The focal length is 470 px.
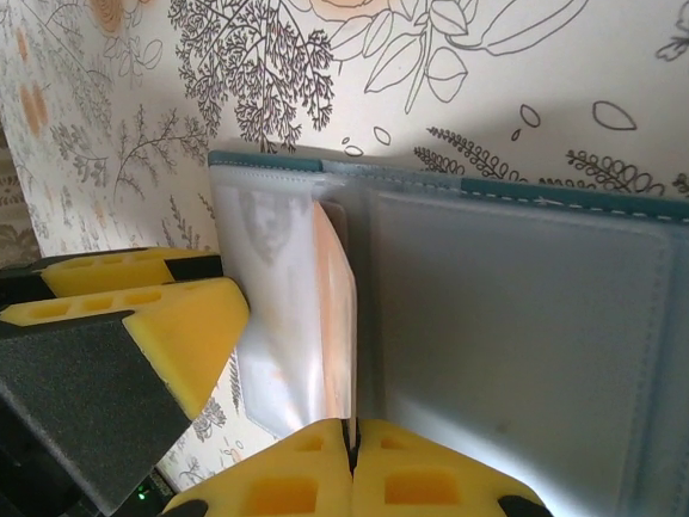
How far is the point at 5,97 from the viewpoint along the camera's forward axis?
40.9cm

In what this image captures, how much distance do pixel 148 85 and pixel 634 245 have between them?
0.183 metres

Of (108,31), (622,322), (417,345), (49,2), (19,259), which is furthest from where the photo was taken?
(19,259)

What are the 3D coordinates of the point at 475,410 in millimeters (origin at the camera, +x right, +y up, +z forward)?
(29, -33, 101)

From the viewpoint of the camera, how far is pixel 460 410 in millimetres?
105

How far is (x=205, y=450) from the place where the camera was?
0.270m

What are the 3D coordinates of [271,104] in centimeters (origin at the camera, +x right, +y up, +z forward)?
(-2.1, 4.3, 13.2)

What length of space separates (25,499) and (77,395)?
1.49 inches

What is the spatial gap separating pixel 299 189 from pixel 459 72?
0.179 ft

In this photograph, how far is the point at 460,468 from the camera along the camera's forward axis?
2.74 inches

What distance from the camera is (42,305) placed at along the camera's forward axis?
0.127 metres

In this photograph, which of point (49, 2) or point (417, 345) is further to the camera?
point (49, 2)

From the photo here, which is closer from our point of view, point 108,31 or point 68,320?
point 68,320

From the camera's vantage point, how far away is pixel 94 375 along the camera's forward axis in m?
0.116

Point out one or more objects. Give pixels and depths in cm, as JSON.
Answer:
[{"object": "tan-yellow card", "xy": [337, 326], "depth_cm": 11.2}]

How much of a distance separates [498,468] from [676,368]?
0.046 meters

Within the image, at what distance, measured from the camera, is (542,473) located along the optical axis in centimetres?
9.3

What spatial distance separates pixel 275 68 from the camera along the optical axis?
12.7 centimetres
